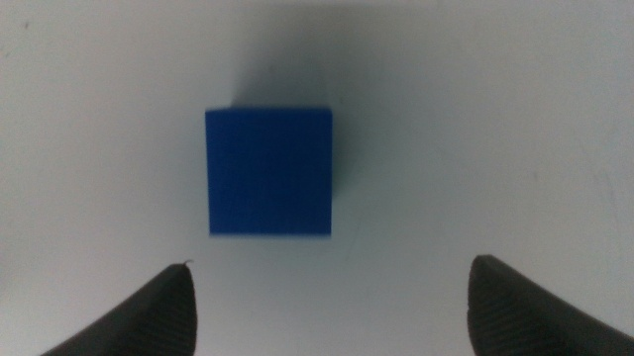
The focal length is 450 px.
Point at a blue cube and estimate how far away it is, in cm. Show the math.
Location: (268, 172)
Edge pixels: (268, 108), (268, 235)
Size in the image = 235 - 108 = 127 px
Actual size ≈ 5.1 cm
Depth = focal length * actual size / size in the image = 450 * 5.1 / 127 = 18.1 cm
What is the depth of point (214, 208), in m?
0.179
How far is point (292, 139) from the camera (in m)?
0.174
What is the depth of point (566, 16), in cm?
21.3
